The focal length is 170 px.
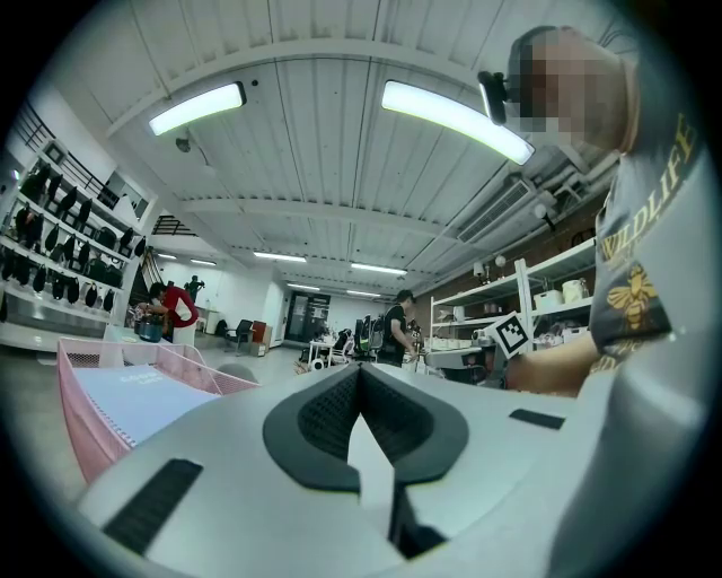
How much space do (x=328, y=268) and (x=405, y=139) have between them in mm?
3679

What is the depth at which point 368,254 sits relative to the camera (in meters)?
3.949

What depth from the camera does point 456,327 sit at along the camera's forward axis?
131.35 inches

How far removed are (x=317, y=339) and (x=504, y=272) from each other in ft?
14.947

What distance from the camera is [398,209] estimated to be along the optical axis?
2360mm

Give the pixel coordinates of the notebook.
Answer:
(146, 395)

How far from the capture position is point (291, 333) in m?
5.053

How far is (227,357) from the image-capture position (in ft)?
11.231

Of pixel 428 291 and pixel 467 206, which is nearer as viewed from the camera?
pixel 467 206

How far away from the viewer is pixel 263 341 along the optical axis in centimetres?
467.5

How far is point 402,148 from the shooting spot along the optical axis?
4.736 feet

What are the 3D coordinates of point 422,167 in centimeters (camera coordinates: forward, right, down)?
(163.0, 69.7, -131.8)

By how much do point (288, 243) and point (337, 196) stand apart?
204.2 cm

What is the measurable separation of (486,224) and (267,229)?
3.865m

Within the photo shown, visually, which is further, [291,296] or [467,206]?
[291,296]

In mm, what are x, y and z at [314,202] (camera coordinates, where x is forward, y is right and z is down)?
(2391, -697, -1249)

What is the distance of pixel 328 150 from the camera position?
1551 millimetres

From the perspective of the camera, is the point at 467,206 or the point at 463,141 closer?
the point at 463,141
